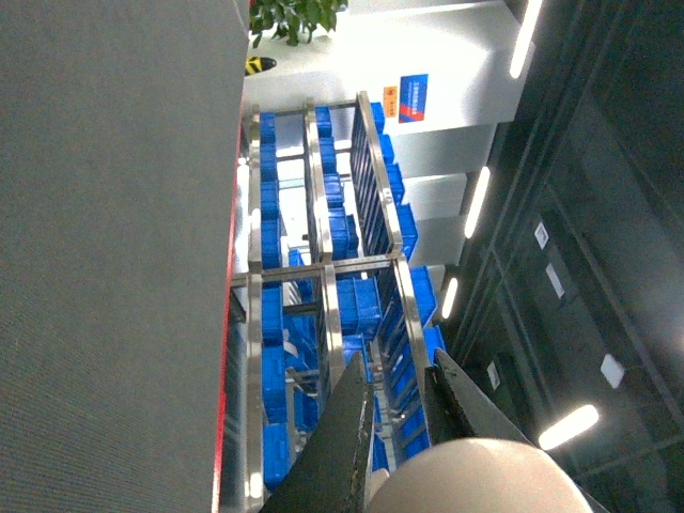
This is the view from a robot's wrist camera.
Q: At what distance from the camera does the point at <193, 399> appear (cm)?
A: 53.2 centimetres
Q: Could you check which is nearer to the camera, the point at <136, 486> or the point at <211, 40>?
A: The point at <136, 486>
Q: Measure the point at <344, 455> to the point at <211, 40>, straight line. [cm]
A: 89.0 centimetres
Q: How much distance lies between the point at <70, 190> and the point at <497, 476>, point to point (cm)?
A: 35.4 centimetres
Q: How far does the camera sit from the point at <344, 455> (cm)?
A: 6.7 centimetres
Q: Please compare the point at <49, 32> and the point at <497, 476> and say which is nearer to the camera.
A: The point at <497, 476>
